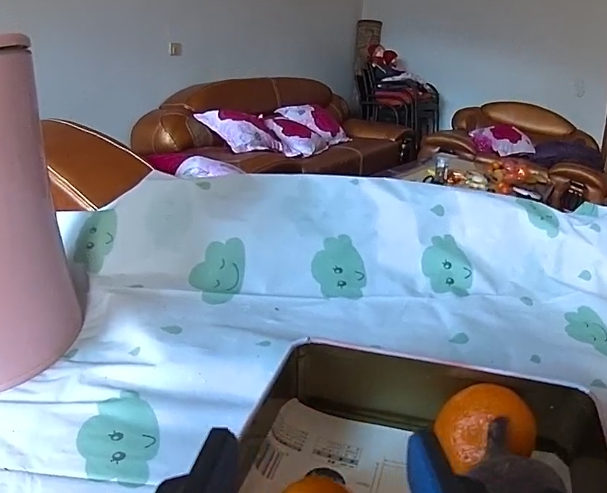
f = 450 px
**What depth does the camera see the point at (419,237) at? I need it in mm. Reply in plain English.**
378 mm or so.

**Range to the point at (435,411)? I need it in mm. Reply in plain English.**
202 mm, roughly.

**Range to the point at (439,96)? I need it in mm. Reply in plain English.**
The camera is 4270 mm from the point at (439,96).

**In this picture, how far from the camera is the point at (215,94)? I need it in mm. Reply in plain English.**
2744 mm.

**How much distance separates the camera from the point at (394,184)? I need it in mm. Reply in plain English.**
Close to 411 mm.

**How far does the camera sit from the point at (559,422)? I need it in mm. Reply in plain English.**
181 mm from the camera.

**Please report the distance between the lens and the point at (126,364). I need it in mm. Reply in plain English.**
I'd estimate 249 mm.

